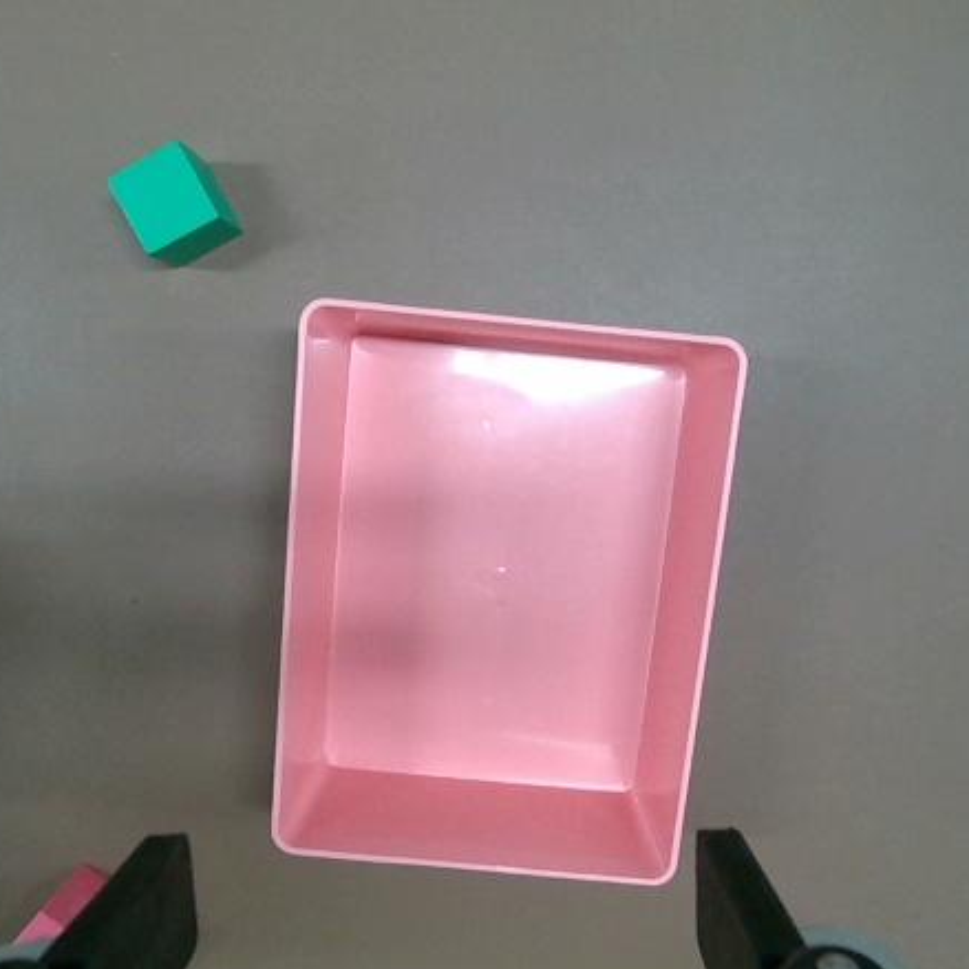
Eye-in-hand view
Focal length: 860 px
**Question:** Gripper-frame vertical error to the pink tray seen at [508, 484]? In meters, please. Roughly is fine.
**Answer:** 0.04 meters up

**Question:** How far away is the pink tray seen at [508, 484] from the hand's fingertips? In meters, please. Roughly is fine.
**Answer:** around 0.42 meters

